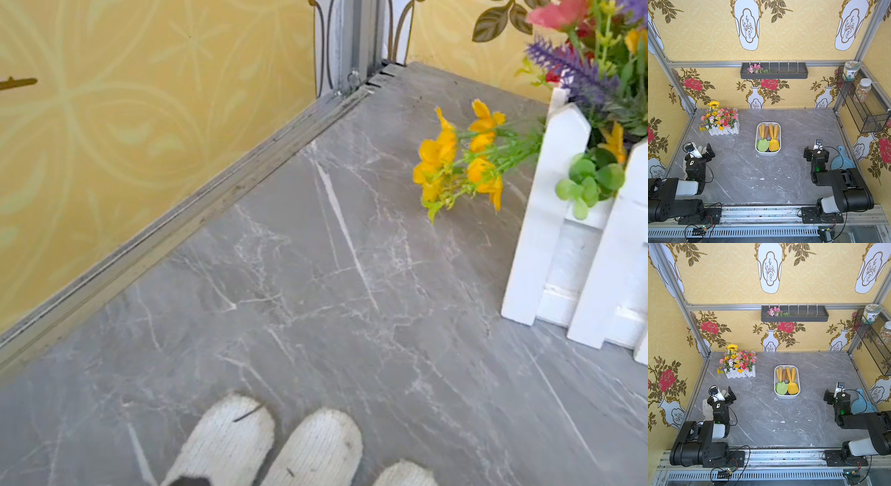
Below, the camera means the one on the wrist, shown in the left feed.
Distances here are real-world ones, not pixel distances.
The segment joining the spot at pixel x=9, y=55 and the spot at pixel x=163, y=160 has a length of 12.1 cm.
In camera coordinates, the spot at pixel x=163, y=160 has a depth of 41.4 cm.
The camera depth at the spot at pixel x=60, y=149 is 34.7 cm.
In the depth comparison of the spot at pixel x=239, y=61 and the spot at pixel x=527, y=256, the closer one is the spot at pixel x=527, y=256.
